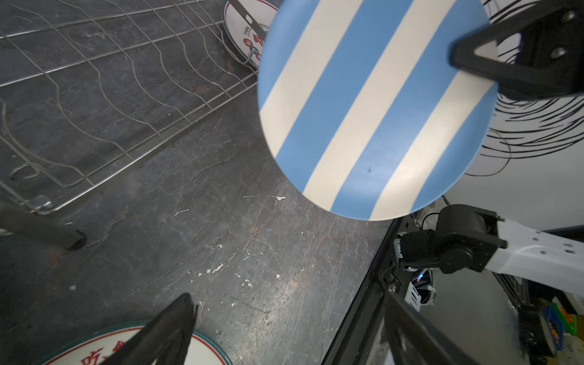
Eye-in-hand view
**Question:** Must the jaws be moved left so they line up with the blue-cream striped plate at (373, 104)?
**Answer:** no

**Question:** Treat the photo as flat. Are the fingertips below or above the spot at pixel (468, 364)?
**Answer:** above

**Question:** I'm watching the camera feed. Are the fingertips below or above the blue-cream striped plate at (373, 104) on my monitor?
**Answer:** below

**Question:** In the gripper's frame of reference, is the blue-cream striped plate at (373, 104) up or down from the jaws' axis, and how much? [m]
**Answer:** 0.067 m up

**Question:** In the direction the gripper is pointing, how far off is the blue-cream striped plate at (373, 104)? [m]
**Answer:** approximately 0.121 m

